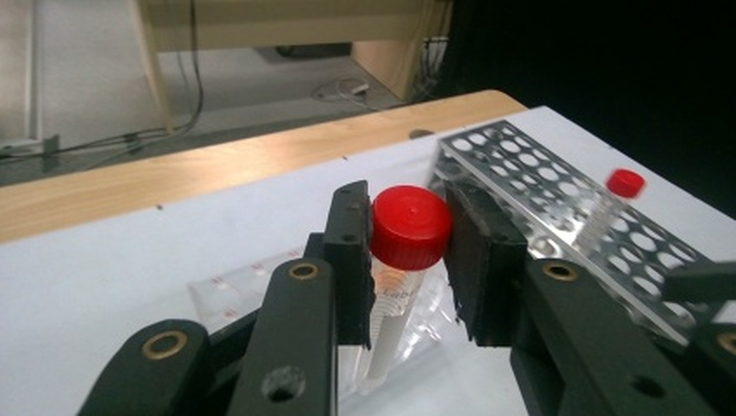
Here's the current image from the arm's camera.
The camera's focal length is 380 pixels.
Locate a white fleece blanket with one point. This image doesn't seem to have a white fleece blanket in it.
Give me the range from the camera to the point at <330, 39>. 166 cm or so.
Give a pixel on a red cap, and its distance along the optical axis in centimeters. <412, 227>, 10 cm
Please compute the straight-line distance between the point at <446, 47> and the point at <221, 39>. It's about 87 cm.
